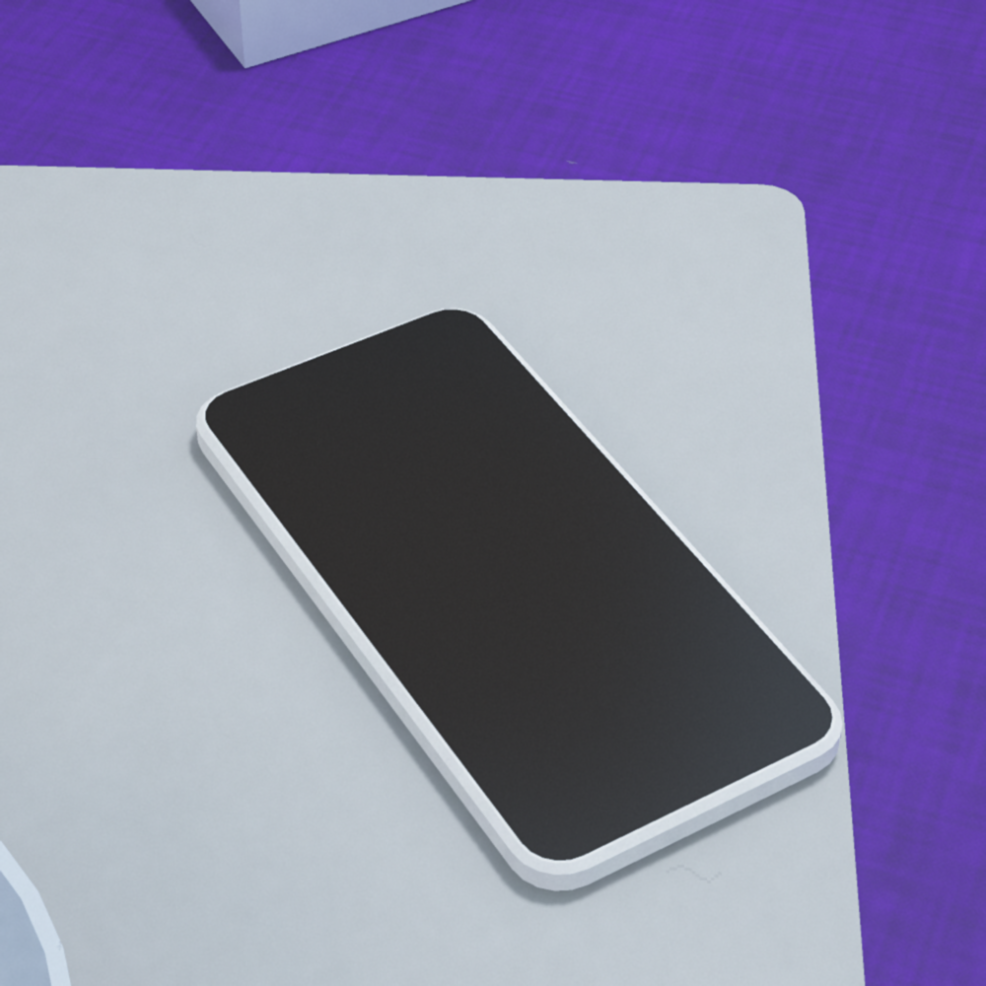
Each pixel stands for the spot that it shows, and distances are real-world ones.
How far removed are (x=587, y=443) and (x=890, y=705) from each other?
9.0cm

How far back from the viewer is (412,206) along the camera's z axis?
623 mm

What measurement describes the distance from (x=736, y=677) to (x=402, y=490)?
0.281 ft

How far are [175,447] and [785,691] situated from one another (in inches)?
5.93

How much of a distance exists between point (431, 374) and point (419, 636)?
0.259 ft

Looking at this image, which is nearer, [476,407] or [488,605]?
[488,605]

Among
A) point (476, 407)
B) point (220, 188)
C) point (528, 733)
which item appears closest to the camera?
point (528, 733)

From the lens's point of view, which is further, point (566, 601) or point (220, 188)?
point (220, 188)

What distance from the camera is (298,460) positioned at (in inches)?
21.53

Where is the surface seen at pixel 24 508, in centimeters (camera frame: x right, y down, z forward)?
(-10.1, 0.3, 54.8)

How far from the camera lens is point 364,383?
0.565 m

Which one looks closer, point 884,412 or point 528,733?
point 528,733

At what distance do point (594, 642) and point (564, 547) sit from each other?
2.7 centimetres

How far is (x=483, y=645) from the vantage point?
1.670ft

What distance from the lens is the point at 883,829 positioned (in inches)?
19.17

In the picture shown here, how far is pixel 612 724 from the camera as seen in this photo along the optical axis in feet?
1.622

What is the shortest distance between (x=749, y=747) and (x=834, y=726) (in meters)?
0.018

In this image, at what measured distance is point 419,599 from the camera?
51.8cm

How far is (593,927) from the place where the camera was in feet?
1.543

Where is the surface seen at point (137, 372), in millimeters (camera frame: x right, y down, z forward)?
(-81, -28, 579)

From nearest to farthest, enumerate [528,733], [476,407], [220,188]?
[528,733] → [476,407] → [220,188]

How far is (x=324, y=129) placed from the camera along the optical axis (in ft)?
2.119

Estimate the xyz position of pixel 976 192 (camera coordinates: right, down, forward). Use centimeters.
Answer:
(12.0, -7.4, 62.8)
